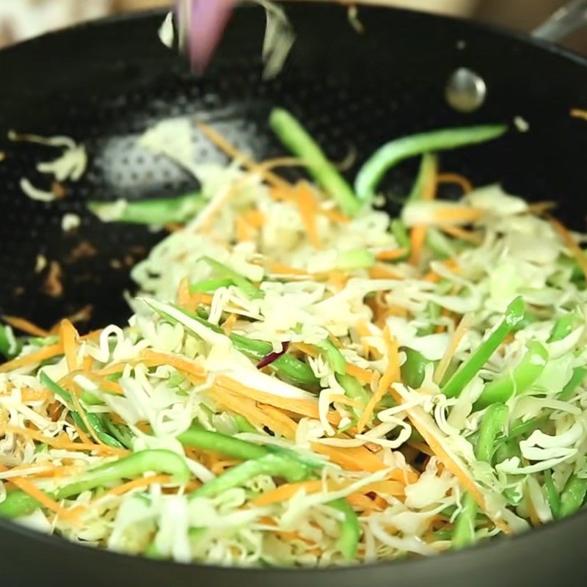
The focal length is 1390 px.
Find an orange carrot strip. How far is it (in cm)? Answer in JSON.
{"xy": [384, 380], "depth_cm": 44.6}
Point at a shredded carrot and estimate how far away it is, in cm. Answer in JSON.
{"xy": [447, 458], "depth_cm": 42.8}
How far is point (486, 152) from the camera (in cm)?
57.0
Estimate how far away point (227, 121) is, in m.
0.583
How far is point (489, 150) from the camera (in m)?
0.569
